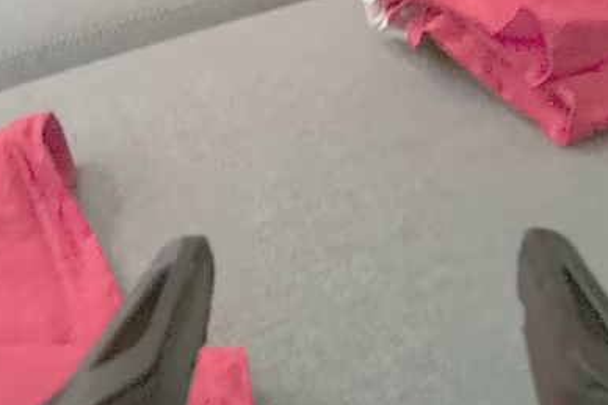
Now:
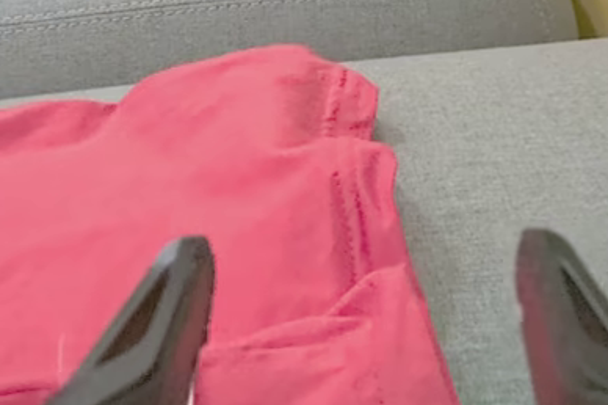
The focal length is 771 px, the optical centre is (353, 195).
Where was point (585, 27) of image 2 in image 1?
hidden
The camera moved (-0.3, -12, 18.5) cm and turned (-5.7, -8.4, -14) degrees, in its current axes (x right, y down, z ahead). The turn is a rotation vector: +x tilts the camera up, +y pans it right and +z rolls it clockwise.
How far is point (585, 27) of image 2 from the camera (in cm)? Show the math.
In image 1: hidden, so can't triangulate
Depth by eye: about 55.5 cm
